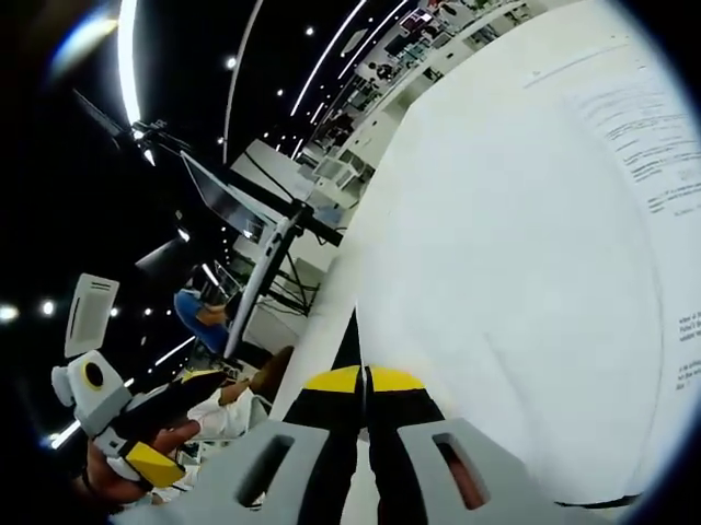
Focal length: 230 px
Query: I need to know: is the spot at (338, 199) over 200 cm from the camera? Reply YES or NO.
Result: YES
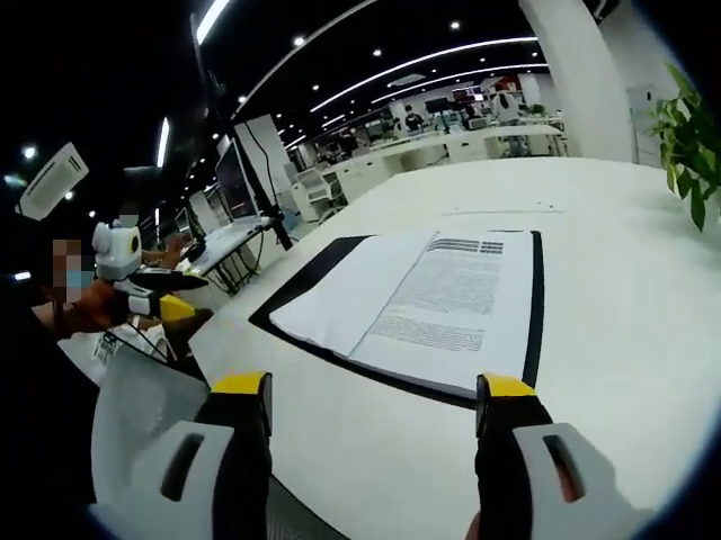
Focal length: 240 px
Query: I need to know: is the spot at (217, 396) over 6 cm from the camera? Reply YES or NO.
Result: YES
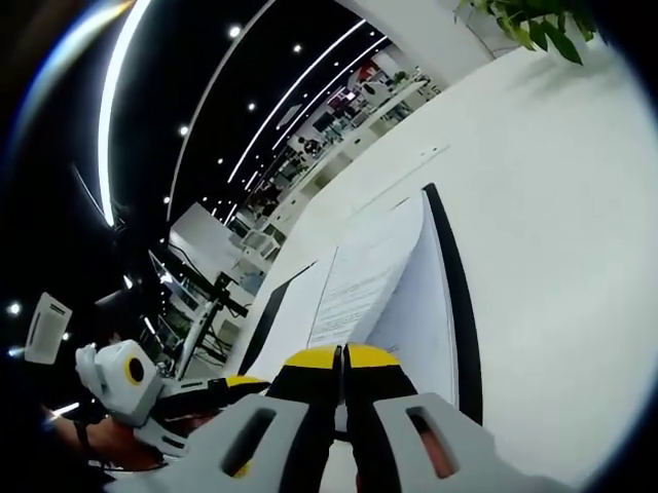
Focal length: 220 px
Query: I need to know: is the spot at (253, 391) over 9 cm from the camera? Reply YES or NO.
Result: YES
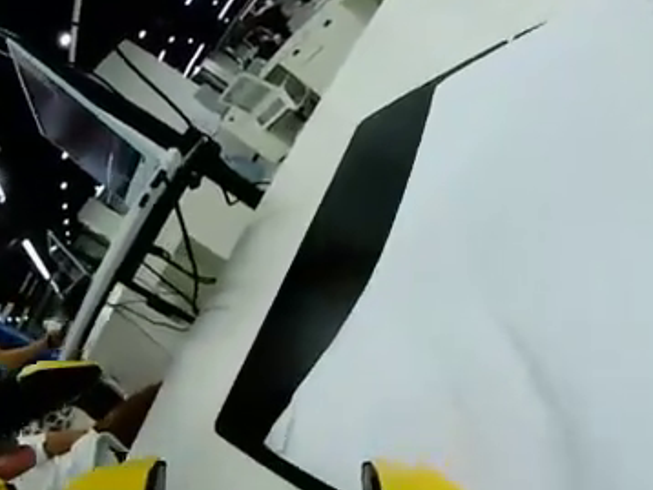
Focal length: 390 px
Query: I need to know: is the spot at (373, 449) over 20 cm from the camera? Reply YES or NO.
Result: NO
